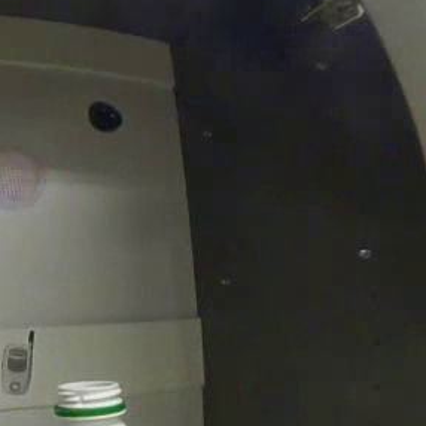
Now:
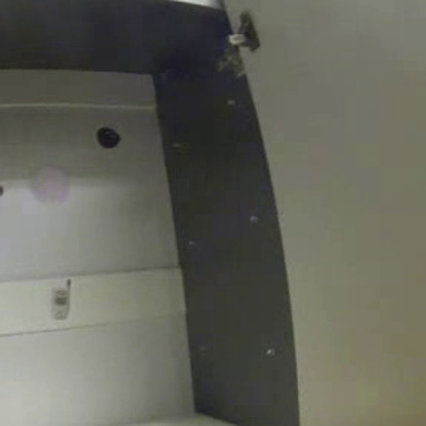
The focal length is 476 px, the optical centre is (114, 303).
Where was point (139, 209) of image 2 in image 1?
[144, 227]
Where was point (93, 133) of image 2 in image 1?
[83, 108]
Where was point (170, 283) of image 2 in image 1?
[184, 341]
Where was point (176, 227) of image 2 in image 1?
[197, 256]
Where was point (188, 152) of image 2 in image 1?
[229, 144]
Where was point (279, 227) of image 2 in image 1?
out of view
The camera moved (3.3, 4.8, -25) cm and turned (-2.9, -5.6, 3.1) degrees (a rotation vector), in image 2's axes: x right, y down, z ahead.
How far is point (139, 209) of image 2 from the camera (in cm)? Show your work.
In image 1: (144, 227)
Lens distortion: too large to triangulate
Estimated depth ≈ 71.4 cm
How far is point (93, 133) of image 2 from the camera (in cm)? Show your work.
In image 1: (83, 108)
Lens distortion: too large to triangulate
Estimated depth ≈ 70.4 cm
